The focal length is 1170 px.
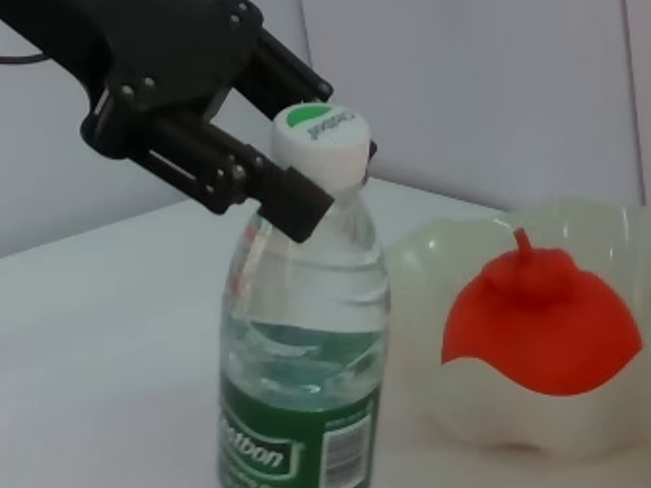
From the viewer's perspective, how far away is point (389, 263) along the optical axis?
607mm

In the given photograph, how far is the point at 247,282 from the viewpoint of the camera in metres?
0.400

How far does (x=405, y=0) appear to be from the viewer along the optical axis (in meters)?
0.869

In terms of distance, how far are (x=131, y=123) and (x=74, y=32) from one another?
36mm

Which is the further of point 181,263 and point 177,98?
point 181,263

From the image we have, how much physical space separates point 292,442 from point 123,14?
0.155 meters

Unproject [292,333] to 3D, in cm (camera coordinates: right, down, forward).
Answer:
(-1.1, 3.0, 39.5)

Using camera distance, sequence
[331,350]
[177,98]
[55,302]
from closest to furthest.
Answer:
[177,98] → [331,350] → [55,302]

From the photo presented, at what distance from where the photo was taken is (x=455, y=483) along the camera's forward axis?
50.2cm

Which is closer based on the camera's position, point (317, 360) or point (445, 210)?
point (317, 360)

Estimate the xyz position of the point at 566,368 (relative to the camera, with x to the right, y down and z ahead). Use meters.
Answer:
(0.099, 0.051, 0.501)

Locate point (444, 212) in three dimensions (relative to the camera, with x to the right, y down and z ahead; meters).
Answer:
(0.084, -0.022, 0.846)

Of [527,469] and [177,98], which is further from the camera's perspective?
[527,469]

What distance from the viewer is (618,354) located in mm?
510

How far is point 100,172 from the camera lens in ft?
3.159

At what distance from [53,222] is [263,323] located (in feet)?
1.949

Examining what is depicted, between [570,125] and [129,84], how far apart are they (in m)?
0.458

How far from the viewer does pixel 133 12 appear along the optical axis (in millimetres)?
362

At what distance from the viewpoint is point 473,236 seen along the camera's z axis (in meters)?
0.631

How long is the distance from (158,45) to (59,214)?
619mm

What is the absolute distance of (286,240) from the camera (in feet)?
1.281

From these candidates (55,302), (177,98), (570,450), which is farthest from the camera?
(55,302)

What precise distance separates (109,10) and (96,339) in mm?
388
